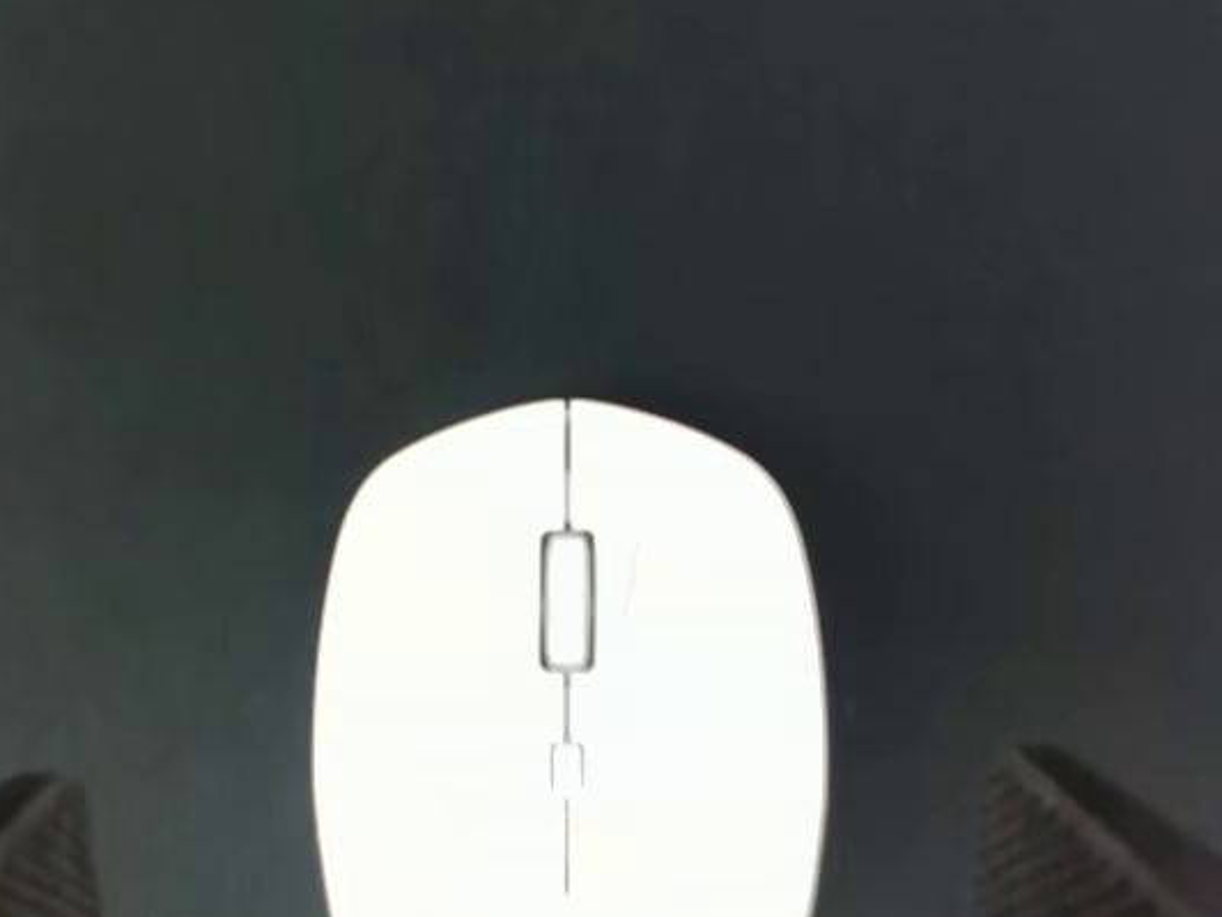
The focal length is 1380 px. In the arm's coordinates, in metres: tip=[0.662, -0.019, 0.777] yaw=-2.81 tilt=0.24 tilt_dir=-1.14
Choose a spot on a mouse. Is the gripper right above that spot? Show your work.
Mouse: pixel (570, 702)
Where the gripper would land: (533, 698)
Offset right in the image ≈ 0.004 m
Offset up in the image ≈ 0.000 m
Image right, in the arm's axes = (cos(yaw), sin(yaw)) = (cos(-2.81), sin(-2.81)) = (-0.946, -0.326)
Image up, in the arm's axes = (-sin(yaw), cos(yaw)) = (0.326, -0.946)
Move = offset right · image right + offset up · image up = 0.004 · (-0.946, -0.326) + 0.000 · (0.326, -0.946) = (-0.004, -0.001) m
Target = tip + move = (0.662, -0.019) + (-0.004, -0.001) = (0.658, -0.020) m
Length of the move = √((-0.004)² + (-0.001)²) = 0.004 m
Lined up (within 0.02 m)? 0.004 < 0.02, so yes
